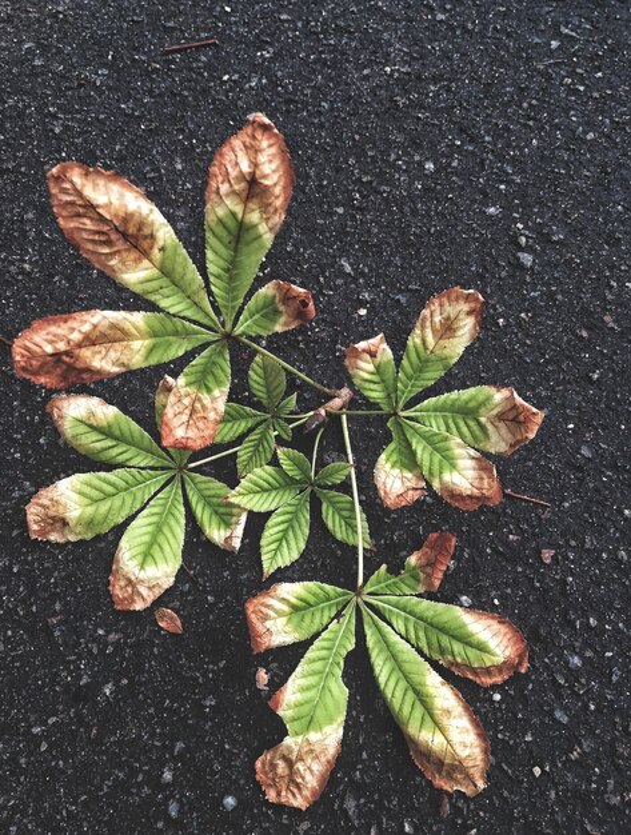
(1) need width of the green leaflet @ (x=427, y=712)
Measure in millimeters.
Solution: 38
(2) From end to end, how long is the leaf stem @ (x=355, y=500) (millimeters)?
Solution: 108
(3) What's the range from the camera to the green leaflet @ (x=427, y=712) (millimeters)?
Solution: 686
(4) Quick question, how long is the green leaflet @ (x=427, y=712) (millimeters)?
Solution: 124
(5) the leaf stem @ (x=355, y=500) how wide
Measure in millimeters.
Solution: 3
(6) Depth to the leaf stem @ (x=355, y=500), please. Measure in millimeters.
Solution: 758
